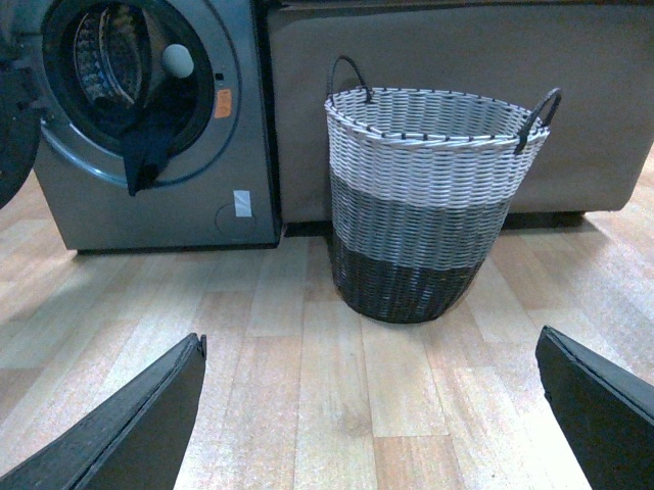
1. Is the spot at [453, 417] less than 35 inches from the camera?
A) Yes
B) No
A
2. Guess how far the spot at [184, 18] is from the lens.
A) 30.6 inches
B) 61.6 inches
A
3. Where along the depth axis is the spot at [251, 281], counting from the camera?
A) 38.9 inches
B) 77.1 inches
A
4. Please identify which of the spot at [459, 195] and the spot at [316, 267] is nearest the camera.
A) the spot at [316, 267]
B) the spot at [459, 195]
B
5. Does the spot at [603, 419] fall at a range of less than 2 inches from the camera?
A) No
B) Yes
A
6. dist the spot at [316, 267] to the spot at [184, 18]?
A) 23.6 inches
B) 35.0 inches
A
